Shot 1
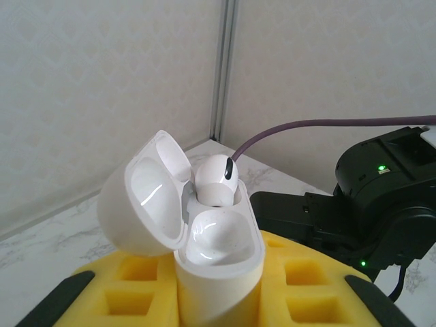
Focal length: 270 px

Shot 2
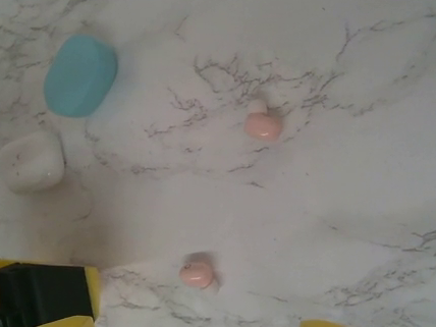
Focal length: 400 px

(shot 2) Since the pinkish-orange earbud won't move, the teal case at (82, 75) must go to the right in the image to meet it.
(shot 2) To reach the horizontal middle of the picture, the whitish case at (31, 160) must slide right.
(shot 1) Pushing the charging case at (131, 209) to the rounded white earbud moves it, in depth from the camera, farther
